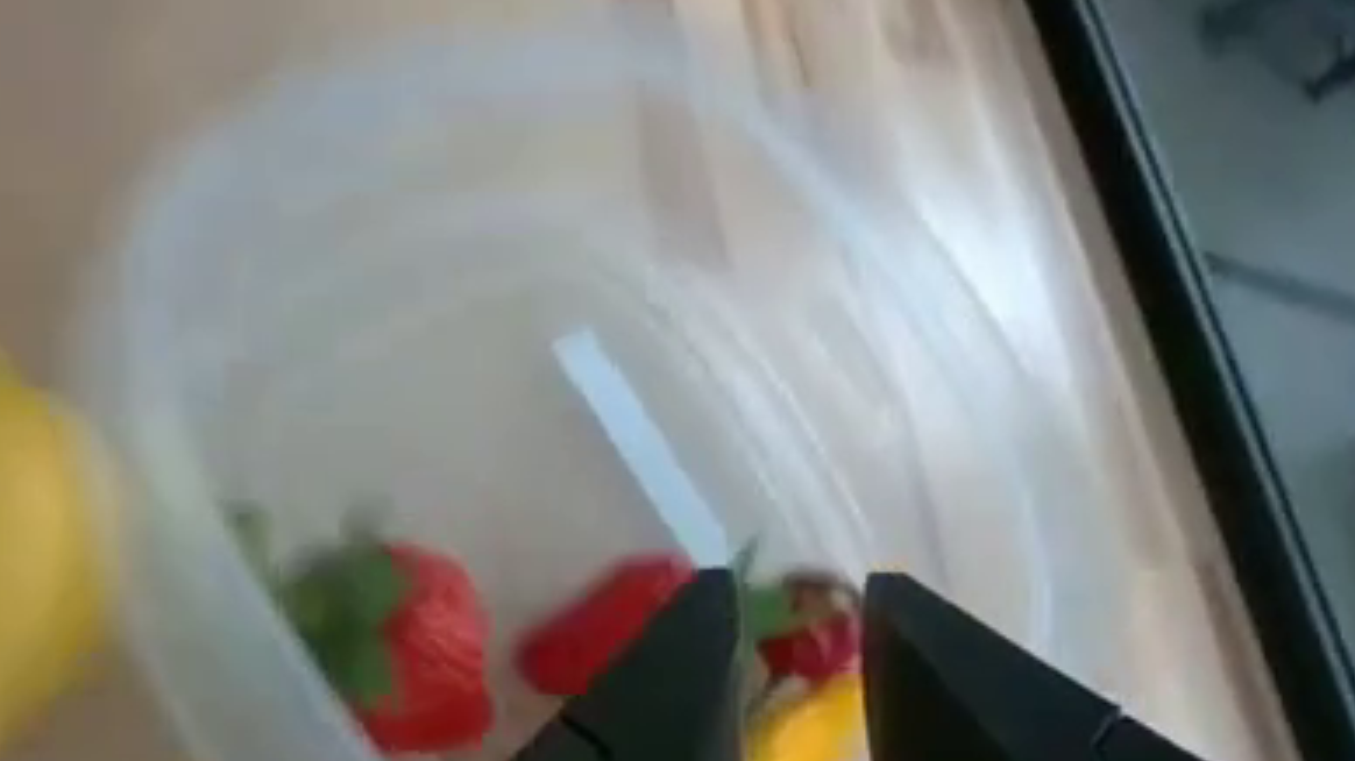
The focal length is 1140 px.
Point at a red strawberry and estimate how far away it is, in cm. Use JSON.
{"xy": [567, 651], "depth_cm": 19.2}
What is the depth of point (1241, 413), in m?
0.376
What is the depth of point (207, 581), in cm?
14.2
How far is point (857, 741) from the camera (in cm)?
24.1
